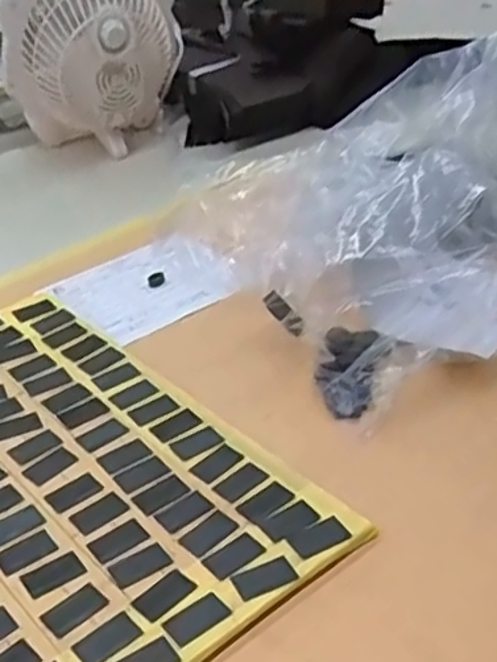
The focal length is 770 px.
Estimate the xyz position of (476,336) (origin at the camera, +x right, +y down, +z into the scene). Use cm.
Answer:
(20.6, 0.8, 71.7)

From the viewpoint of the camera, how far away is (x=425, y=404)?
65.9 centimetres

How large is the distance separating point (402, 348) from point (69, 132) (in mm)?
668

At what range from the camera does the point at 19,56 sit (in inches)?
41.56

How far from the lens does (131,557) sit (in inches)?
20.86

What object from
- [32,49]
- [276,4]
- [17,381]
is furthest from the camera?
[276,4]

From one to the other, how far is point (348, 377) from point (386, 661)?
0.268m

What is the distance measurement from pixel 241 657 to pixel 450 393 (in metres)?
0.312

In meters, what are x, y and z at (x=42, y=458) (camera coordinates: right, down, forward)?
(-0.169, 0.104, 0.618)

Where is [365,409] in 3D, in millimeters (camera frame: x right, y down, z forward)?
(100, 68, 662)

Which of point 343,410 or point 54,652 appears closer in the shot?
point 54,652

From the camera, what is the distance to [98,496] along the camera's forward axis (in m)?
0.581

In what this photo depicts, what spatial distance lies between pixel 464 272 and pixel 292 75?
2.171ft

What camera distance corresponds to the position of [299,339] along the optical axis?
742 millimetres

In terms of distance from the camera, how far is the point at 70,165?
1.213 metres

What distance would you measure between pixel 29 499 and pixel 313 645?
24.5 cm

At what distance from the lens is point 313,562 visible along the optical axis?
20.71 inches

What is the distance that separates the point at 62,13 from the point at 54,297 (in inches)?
16.14

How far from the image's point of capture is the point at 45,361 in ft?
2.395

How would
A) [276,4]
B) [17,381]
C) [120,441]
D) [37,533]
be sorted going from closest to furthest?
[37,533] → [120,441] → [17,381] → [276,4]

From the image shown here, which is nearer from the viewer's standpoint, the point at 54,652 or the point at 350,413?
the point at 54,652

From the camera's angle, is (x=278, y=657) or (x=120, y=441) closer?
(x=278, y=657)

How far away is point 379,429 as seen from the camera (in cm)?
63.8
